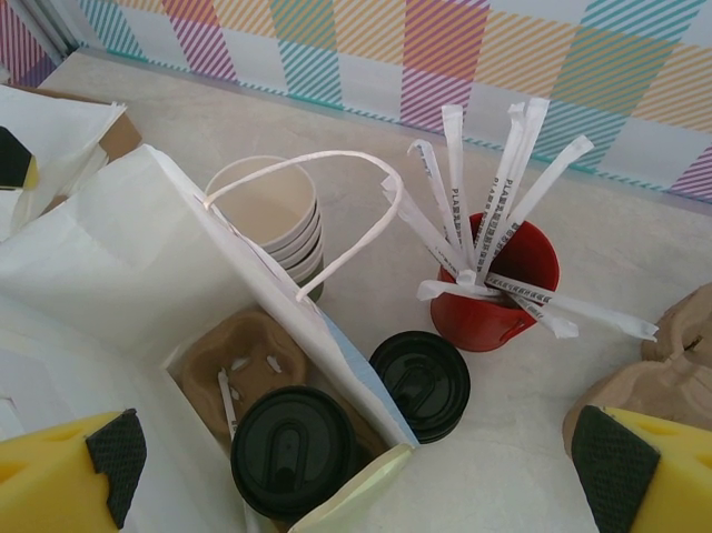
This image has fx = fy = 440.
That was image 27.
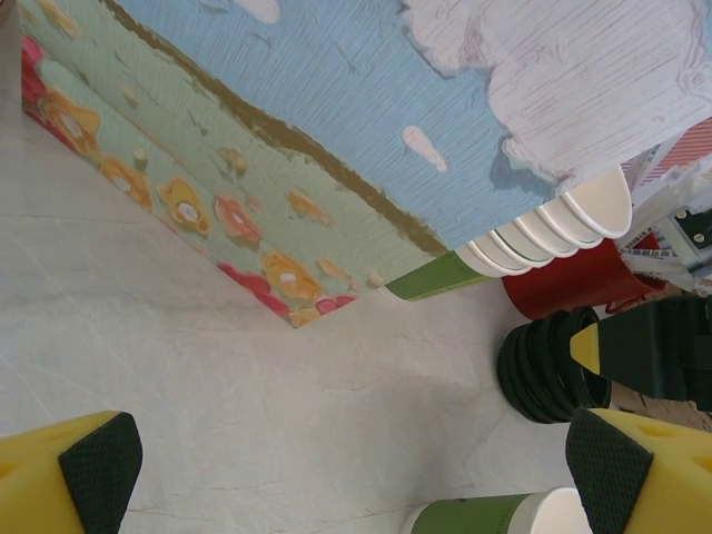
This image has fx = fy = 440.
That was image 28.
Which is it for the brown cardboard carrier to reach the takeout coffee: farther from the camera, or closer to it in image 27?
closer
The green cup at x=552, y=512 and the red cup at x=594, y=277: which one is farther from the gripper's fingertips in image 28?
the red cup
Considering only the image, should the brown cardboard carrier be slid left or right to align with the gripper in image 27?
right
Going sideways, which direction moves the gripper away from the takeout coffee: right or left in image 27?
right
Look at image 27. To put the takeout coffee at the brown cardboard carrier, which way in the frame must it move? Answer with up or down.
up
